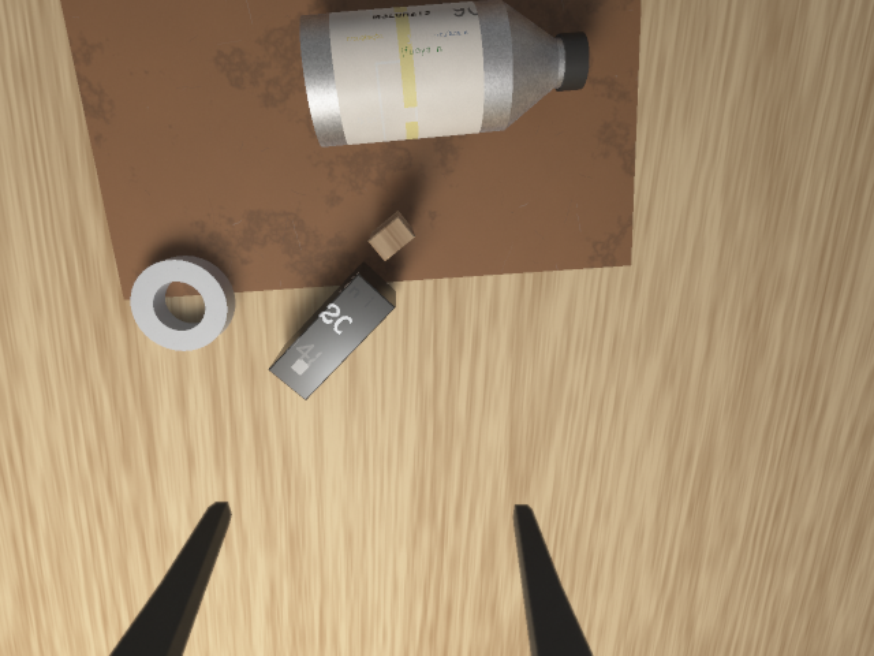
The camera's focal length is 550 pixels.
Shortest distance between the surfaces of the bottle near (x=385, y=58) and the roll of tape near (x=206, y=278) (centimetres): 10.7
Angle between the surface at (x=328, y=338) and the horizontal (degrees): 0
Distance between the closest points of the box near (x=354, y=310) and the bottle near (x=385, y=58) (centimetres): 7.2
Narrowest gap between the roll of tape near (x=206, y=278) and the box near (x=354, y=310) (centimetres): 3.8
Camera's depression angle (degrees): 74
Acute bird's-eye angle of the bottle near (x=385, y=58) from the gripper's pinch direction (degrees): 6
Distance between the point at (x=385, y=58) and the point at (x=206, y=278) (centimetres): 17.2
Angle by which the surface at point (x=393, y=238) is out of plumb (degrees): 90
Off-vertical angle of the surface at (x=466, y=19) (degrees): 54
